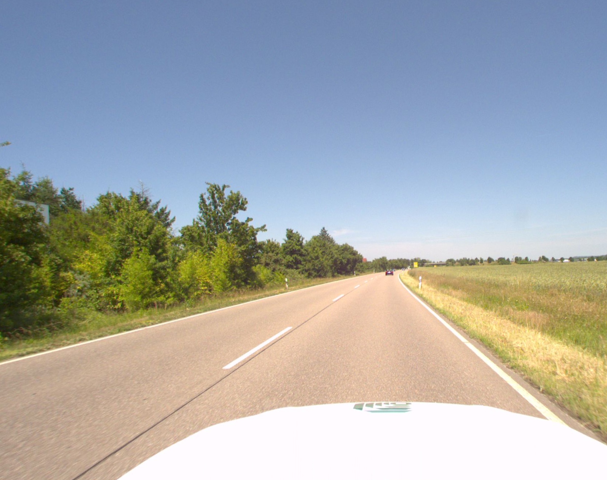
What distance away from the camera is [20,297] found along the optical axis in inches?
471

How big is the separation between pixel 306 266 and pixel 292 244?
3.45m

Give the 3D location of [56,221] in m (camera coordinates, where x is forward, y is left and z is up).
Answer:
(22.21, 12.63, 0.87)

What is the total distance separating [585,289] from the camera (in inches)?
464

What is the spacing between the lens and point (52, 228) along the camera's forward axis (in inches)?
863

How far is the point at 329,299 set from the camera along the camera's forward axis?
18.0m

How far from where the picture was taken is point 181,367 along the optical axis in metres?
6.11

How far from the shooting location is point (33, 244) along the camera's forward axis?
17882 mm

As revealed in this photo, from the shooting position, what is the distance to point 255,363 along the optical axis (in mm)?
5998

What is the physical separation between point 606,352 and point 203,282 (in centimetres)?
2291

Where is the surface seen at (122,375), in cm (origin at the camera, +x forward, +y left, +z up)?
(571, 254, -196)

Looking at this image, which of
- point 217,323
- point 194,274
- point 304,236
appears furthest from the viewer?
point 304,236

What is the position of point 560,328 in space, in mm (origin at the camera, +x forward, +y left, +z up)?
(7350, -6113, -2061)

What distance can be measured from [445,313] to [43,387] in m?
9.47

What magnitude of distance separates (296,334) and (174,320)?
5345mm

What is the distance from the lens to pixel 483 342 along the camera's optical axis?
6.37 m

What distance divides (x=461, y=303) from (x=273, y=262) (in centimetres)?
2553

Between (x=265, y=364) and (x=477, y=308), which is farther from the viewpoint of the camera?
(x=477, y=308)

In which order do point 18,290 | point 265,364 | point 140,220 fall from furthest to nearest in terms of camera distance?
point 140,220, point 18,290, point 265,364

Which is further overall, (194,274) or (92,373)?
(194,274)

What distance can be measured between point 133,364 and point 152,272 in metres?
13.1

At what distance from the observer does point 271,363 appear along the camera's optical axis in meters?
5.93

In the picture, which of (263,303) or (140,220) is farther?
(140,220)
